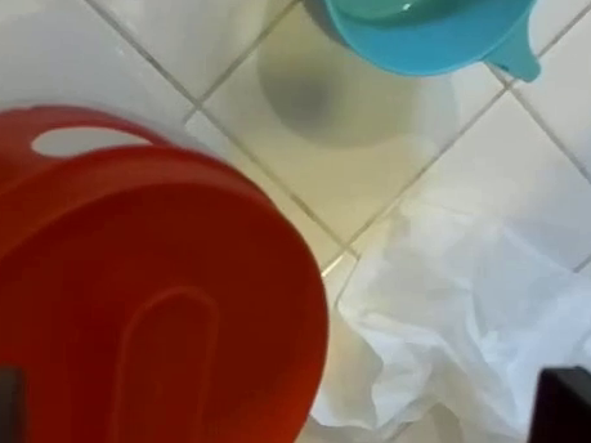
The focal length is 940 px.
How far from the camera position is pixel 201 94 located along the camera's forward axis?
457mm

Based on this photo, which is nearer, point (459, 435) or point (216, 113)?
point (216, 113)

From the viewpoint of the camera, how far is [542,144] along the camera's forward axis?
525 millimetres

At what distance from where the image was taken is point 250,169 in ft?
1.568

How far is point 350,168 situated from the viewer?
0.495 m

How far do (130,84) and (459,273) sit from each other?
199 millimetres

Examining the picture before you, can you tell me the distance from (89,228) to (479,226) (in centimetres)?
35.0

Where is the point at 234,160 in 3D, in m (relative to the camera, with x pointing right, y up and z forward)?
(-0.030, 0.030, 0.473)

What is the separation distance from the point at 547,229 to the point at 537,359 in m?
0.070

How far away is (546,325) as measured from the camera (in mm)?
537

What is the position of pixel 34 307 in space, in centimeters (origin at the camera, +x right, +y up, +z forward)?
(-5.6, -1.8, 19.6)

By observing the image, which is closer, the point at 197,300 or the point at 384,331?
the point at 197,300

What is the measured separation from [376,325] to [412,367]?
0.030 meters

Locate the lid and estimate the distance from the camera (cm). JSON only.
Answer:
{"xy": [106, 330], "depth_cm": 20.4}

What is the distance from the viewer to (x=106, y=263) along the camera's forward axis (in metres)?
0.202

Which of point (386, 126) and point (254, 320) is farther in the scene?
point (386, 126)

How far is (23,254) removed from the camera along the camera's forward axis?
19.2 centimetres

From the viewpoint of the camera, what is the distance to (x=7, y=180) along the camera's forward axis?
0.204 metres
